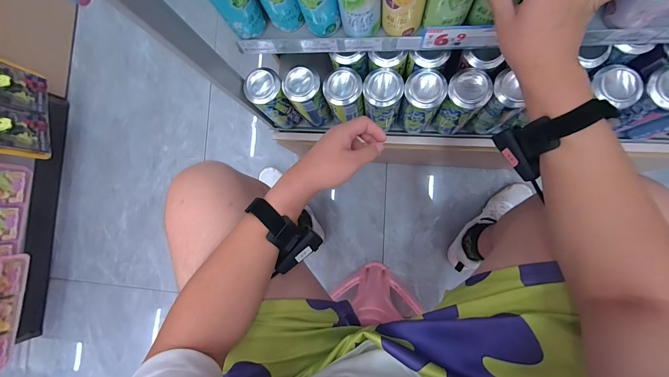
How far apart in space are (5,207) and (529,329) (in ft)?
5.161

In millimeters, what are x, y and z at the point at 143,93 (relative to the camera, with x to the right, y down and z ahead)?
(-762, -379, 1171)

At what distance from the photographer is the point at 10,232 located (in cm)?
105.7

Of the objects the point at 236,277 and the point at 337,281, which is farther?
the point at 337,281

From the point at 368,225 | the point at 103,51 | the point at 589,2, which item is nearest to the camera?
the point at 589,2

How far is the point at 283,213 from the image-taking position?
354mm

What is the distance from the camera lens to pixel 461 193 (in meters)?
0.903

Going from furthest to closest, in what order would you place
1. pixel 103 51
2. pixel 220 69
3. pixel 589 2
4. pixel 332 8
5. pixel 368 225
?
pixel 103 51 > pixel 368 225 > pixel 220 69 > pixel 332 8 > pixel 589 2

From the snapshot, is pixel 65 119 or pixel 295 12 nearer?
pixel 295 12

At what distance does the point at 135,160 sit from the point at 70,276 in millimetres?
578

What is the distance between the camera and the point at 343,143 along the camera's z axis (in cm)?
37.8

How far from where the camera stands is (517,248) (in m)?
0.413

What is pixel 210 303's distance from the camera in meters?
0.328

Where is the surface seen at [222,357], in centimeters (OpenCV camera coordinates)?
(-13.3, 20.1, 34.9)

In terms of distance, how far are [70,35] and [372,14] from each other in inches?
62.93

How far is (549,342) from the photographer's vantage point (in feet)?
1.073

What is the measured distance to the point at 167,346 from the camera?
319 millimetres

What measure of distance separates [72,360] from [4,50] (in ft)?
4.252

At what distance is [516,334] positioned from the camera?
34.6 cm

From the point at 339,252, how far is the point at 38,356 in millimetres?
1459

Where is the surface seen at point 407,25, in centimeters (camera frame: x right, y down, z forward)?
(10.1, -22.6, 40.7)

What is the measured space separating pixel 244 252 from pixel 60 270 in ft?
4.574

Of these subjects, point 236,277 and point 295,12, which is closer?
point 236,277
